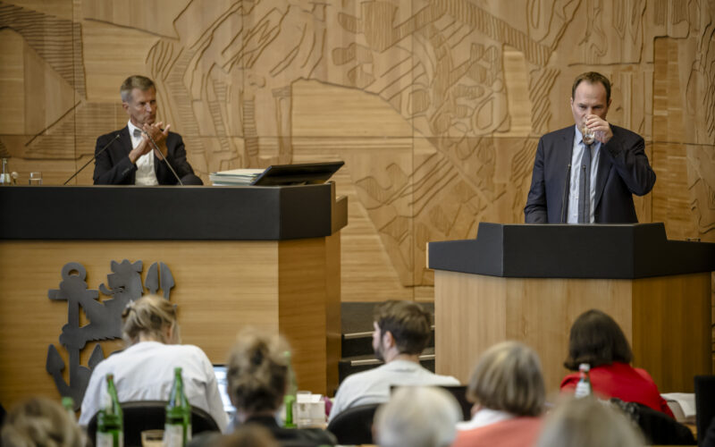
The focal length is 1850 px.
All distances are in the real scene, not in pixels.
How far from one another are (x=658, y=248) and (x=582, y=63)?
6964mm

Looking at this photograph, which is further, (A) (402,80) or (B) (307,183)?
(A) (402,80)

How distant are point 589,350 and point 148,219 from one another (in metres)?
3.16

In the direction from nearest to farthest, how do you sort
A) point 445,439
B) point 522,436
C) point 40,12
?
point 445,439
point 522,436
point 40,12

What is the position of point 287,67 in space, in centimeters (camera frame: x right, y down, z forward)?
(-57, -126, 1492)

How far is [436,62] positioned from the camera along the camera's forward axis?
1512cm

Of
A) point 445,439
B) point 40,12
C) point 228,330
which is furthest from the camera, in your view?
point 40,12

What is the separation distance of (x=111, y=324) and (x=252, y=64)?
611cm

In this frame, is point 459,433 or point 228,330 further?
point 228,330

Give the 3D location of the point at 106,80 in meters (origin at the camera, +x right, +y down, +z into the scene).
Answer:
(-2.00, -1.15, 14.73)

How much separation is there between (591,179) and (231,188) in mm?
1873

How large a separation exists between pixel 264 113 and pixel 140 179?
453 cm

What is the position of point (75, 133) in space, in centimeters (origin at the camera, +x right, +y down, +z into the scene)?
(-225, -72, 1473)

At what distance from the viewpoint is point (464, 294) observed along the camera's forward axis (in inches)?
349

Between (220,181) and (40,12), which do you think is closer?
(220,181)

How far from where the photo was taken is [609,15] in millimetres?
15187

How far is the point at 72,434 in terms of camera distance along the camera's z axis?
401 cm

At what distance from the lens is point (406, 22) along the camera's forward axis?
15031 millimetres

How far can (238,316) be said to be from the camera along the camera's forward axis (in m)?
9.11

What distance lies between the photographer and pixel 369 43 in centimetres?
1501

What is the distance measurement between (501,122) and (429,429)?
11.6m

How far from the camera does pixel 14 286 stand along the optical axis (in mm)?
9055

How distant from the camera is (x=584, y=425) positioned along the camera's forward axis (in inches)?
139
